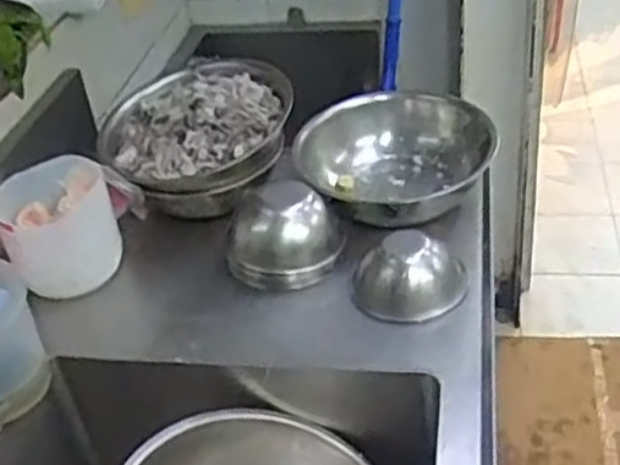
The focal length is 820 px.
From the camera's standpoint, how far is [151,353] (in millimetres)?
1055

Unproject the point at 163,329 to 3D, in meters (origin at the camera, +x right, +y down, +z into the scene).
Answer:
(-0.195, 0.129, 1.092)

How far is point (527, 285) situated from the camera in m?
2.234

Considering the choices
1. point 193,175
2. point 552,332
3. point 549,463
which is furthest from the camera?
point 552,332

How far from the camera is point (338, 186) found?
4.136 feet

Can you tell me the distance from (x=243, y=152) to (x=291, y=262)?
185 millimetres

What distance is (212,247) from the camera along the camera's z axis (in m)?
1.213

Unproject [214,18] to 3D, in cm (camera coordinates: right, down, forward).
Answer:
(-22.1, -49.4, 190.1)

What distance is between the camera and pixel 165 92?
1.340m

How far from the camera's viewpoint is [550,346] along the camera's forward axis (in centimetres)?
213.3

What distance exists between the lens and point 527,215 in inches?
80.65

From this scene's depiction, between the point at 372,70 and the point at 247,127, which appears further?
the point at 372,70

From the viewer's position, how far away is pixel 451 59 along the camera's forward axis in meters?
1.972

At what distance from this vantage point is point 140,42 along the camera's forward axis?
1681 millimetres

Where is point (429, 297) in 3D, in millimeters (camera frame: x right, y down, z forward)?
(153, 83, 1040)

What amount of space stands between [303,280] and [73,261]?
31.2cm

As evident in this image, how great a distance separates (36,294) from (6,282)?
117mm

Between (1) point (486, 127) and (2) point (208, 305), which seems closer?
(2) point (208, 305)

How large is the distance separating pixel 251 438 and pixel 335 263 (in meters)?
0.268

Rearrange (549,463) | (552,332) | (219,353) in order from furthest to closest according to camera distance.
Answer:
(552,332) > (549,463) > (219,353)

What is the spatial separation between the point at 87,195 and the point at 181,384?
1.016 feet

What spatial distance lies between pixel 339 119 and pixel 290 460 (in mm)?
536

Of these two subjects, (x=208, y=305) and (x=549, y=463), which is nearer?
(x=208, y=305)
